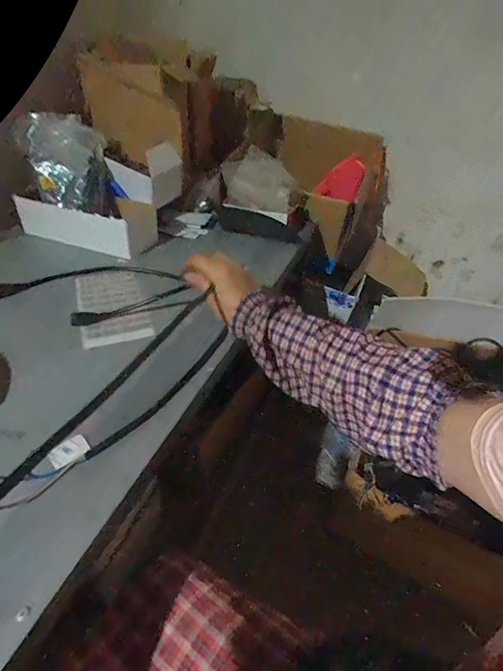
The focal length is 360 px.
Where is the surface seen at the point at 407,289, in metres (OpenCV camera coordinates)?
(0.662, -0.193, 1.524)

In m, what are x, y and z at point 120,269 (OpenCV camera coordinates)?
(-0.270, -0.137, 0.757)

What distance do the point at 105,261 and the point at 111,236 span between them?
0.073 m

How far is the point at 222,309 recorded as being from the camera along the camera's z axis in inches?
18.91

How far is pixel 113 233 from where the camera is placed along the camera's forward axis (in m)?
0.774

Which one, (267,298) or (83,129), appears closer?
(267,298)

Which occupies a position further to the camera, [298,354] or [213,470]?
[213,470]

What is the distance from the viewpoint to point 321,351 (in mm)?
405

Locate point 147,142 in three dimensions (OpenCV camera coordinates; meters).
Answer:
(-0.259, -0.483, 0.915)

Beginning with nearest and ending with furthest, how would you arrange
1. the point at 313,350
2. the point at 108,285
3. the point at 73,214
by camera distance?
1. the point at 313,350
2. the point at 108,285
3. the point at 73,214

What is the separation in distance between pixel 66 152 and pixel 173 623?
2.903ft

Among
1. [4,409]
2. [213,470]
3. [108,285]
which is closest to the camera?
[4,409]

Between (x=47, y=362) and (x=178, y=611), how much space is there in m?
0.378

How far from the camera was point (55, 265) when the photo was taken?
2.736 feet

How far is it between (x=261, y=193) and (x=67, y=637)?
877mm

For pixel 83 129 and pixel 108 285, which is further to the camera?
pixel 83 129

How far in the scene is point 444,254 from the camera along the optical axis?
4.525 ft

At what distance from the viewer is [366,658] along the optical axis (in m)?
0.315

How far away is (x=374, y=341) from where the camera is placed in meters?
0.406

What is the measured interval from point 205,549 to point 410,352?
1.280 feet

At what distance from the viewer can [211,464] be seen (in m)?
0.532

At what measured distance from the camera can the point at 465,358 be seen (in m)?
0.993

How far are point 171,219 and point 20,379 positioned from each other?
0.550 m
